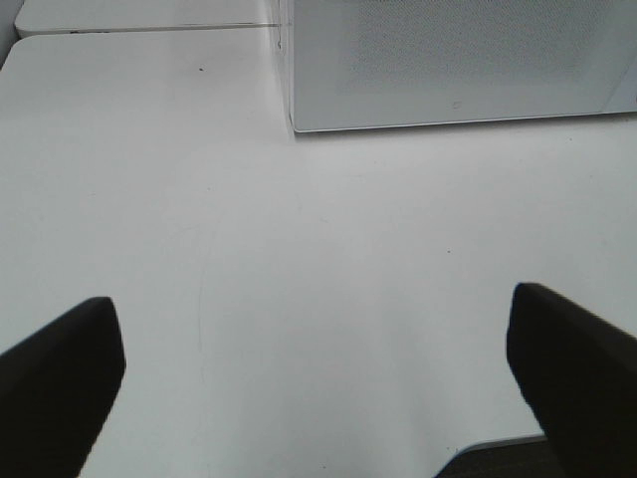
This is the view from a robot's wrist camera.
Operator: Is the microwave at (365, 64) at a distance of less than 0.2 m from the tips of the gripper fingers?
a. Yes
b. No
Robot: b.
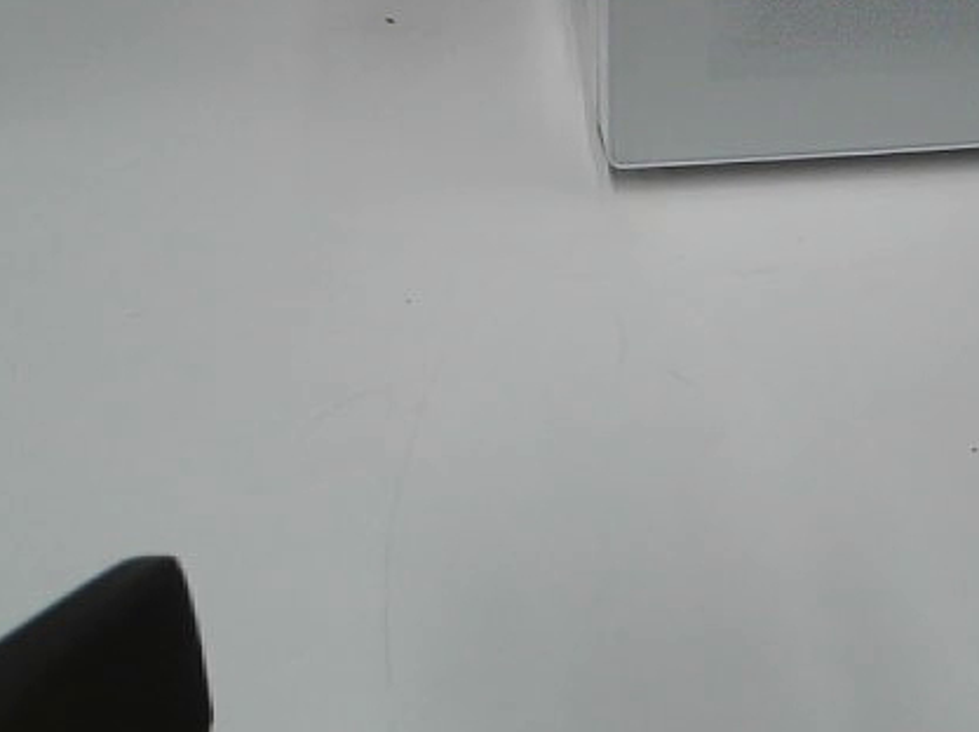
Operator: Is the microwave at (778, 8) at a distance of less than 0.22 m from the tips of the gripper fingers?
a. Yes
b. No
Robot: b.
